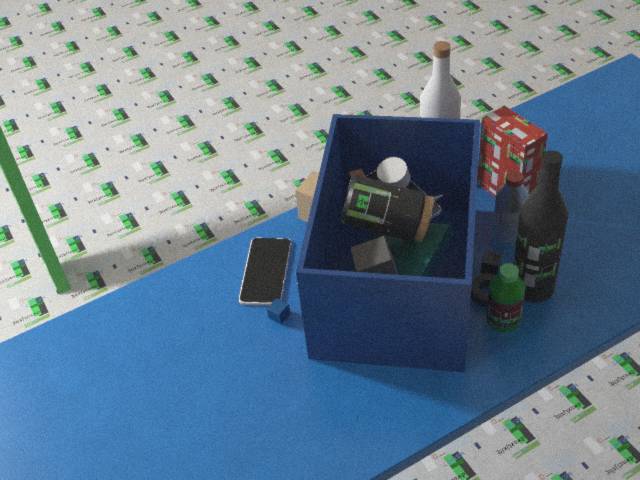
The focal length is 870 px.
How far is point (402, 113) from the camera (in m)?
3.263
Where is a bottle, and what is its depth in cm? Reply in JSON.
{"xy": [508, 209], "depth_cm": 153.1}
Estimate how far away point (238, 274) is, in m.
1.606
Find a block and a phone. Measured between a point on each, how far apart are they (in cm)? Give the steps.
Block: pixel (374, 257), depth: about 139.0 cm
Phone: pixel (265, 271), depth: about 159.5 cm
Gap across the image: about 18.9 cm
Depth gap = 159.5 - 139.0 = 20.5 cm
Distance = sqrt(gap across the image^2 + depth gap^2) = sqrt(18.9^2 + 20.5^2) = 27.9 cm
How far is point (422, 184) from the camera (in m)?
1.637
